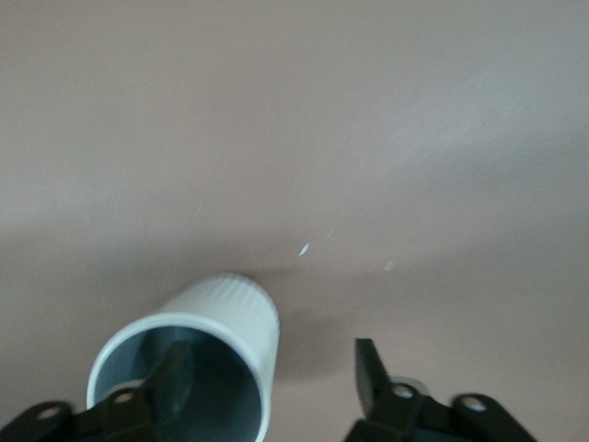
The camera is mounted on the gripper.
how far left or right do the fingers have to go to be in line with the cup at [230, 322]
Give it in mm.
20mm left
distance camera the cup at [230, 322]
Give it in mm.
approx. 167mm
up or down in the cam view to aim at the cup at [230, 322]
up
